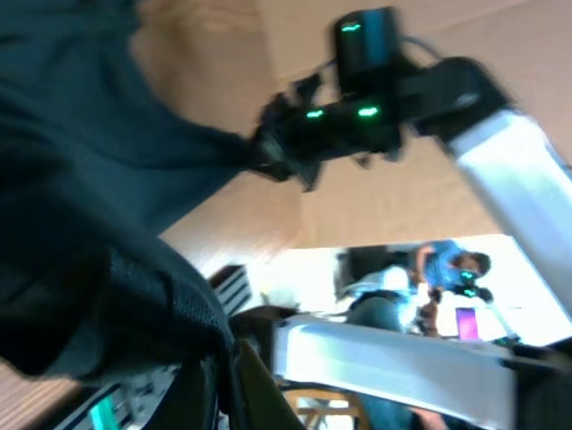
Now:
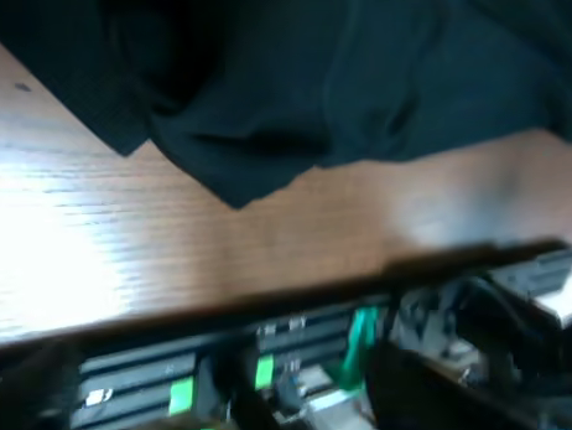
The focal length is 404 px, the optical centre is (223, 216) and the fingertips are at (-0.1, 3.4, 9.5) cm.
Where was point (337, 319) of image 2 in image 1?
[80, 422]
